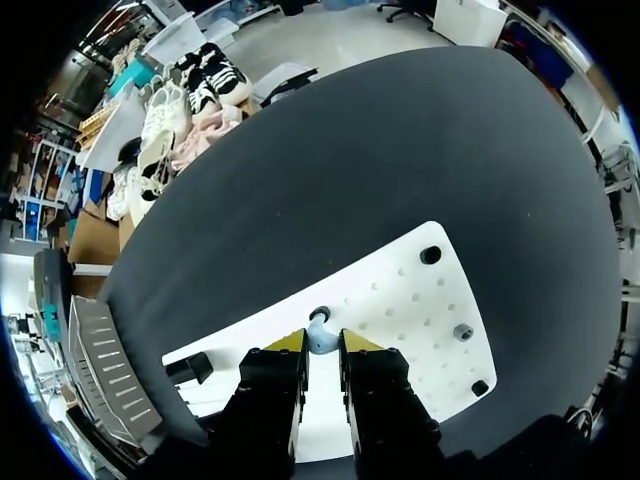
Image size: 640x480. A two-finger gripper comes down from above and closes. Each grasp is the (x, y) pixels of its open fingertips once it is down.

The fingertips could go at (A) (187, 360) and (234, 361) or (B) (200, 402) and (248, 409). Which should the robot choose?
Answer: A

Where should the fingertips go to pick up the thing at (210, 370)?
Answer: [[197, 334], [223, 388]]

